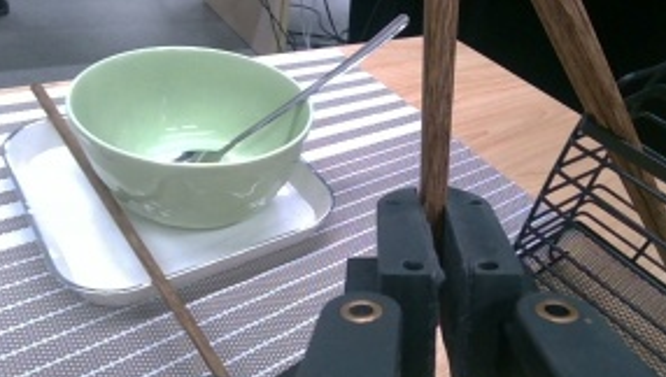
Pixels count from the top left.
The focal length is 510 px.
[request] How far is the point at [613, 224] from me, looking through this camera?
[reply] 36.5cm
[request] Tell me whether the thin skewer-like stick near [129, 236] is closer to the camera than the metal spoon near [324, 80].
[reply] yes
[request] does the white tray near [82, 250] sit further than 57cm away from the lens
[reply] no
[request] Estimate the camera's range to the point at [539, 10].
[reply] 18.5cm
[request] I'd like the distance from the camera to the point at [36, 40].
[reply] 158.1cm
